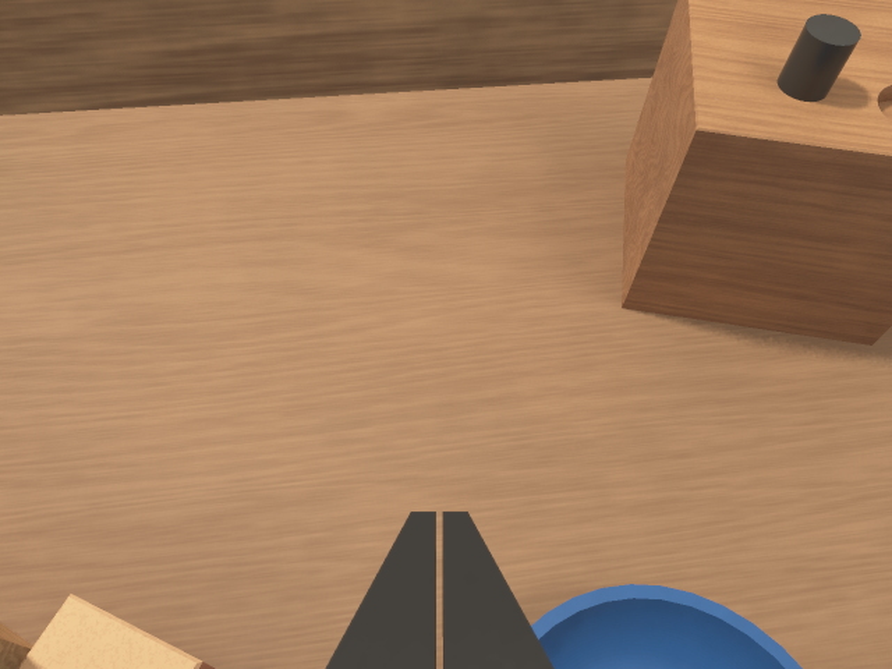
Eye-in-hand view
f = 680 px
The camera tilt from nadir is 34°.
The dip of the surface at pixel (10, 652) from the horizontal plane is 90°.
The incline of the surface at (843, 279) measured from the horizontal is 90°.
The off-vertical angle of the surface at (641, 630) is 42°.
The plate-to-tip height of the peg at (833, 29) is 15 millimetres.
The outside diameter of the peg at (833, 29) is 12 millimetres.
